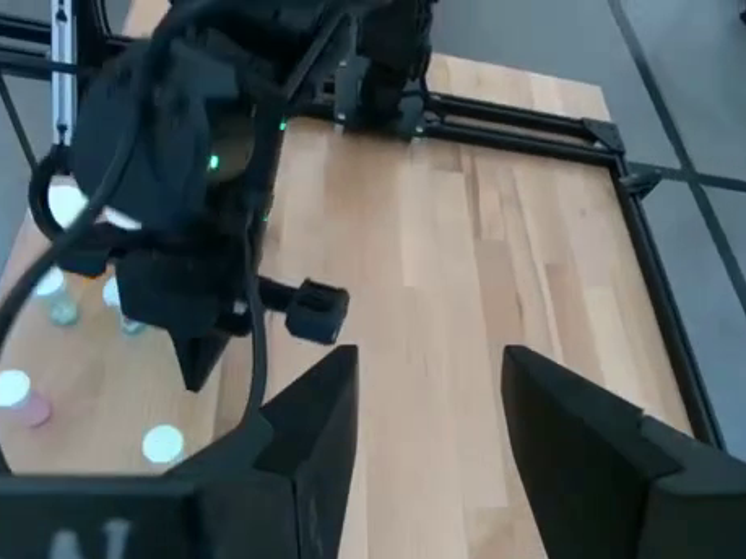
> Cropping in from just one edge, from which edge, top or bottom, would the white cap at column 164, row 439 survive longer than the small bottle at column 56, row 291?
top
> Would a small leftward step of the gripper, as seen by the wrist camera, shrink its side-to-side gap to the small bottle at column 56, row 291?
yes
